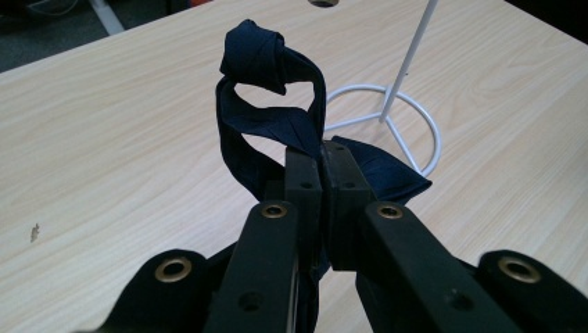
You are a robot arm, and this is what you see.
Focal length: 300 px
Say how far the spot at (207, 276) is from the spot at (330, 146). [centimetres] 7.4
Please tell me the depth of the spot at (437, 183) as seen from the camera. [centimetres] 29.8
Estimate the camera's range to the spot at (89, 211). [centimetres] 26.4
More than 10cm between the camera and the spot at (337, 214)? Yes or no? No.
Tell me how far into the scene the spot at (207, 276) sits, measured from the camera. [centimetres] 6.3
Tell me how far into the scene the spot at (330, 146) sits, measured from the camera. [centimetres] 12.1
